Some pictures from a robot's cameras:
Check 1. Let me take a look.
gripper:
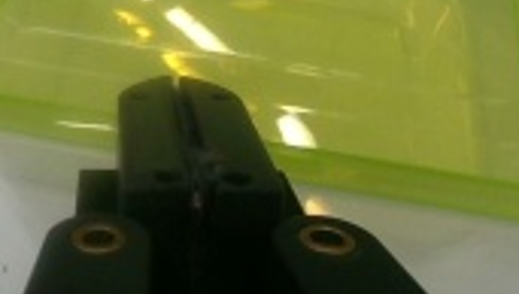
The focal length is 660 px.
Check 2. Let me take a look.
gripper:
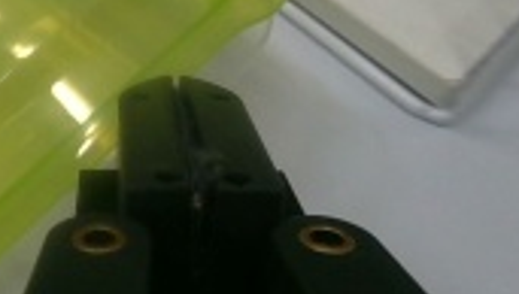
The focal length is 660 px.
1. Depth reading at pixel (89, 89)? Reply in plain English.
Judging by eye, pixel (89, 89) is 16.8 cm from the camera.
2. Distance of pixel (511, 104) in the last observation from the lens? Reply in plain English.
In camera coordinates, pixel (511, 104) in the last observation has a depth of 19.6 cm.
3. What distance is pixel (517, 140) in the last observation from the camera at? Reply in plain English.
The distance between the lens and pixel (517, 140) in the last observation is 19.0 cm.
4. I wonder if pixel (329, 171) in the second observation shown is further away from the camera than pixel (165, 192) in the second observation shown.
yep
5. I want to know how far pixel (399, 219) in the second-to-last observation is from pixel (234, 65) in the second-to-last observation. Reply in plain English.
The Euclidean distance from pixel (399, 219) in the second-to-last observation to pixel (234, 65) in the second-to-last observation measures 5.3 cm.
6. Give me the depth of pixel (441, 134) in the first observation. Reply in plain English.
Pixel (441, 134) in the first observation has a depth from the camera of 17.4 cm.
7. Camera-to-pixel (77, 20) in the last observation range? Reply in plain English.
Judging by eye, pixel (77, 20) in the last observation is 17.6 cm from the camera.
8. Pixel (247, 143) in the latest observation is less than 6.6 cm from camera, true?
nope
